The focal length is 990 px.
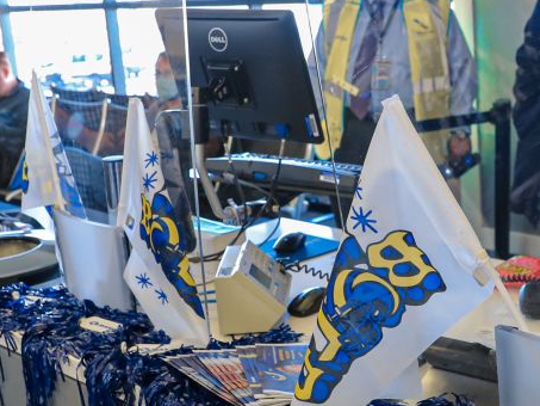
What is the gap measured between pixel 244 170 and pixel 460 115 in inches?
22.4

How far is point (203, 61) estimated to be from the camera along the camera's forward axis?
2.21m

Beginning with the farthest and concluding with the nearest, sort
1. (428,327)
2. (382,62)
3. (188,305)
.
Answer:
(382,62) > (188,305) > (428,327)

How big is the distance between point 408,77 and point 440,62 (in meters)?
0.11

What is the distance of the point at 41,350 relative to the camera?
6.87 ft

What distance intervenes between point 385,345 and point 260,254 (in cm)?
66

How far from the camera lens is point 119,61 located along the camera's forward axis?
2.26m

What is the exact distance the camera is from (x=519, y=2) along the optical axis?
6.86 feet

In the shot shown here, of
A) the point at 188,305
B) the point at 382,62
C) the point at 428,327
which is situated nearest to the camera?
the point at 428,327

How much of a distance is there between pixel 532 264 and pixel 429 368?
0.41 m

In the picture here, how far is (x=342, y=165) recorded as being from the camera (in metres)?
2.42

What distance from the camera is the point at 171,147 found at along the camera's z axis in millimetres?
2104

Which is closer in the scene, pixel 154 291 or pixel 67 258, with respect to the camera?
pixel 154 291

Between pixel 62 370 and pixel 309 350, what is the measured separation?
77 centimetres

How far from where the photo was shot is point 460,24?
2322mm

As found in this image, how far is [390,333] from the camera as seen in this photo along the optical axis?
1388mm

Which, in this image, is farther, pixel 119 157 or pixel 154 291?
pixel 119 157

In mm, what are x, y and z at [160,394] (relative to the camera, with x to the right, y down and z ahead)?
(-193, 341, 1790)

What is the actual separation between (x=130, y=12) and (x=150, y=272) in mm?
651

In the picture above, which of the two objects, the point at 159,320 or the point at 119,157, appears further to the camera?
the point at 119,157

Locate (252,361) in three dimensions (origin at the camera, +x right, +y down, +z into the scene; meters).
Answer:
(-0.03, 0.28, 1.77)

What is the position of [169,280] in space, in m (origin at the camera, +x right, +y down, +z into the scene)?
(-0.19, 0.15, 1.92)

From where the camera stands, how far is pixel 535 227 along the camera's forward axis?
7.17ft
